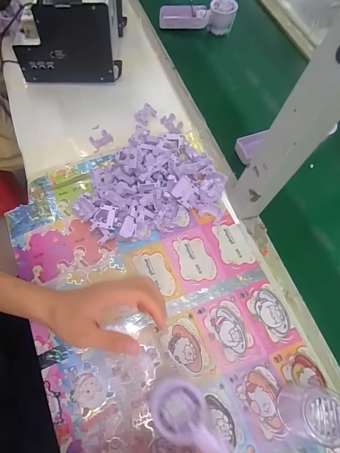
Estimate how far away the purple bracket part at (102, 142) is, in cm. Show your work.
Opposite edges: (91, 145), (111, 135)
Real size ≈ 4.1 cm
Size in the image = √((111 - 91)² + (145 - 135)²) = 22 px
Focal length ≈ 290 px
Depth = focal length × real size / size in the image = 290 × 4.1 / 22 = 54.0 cm
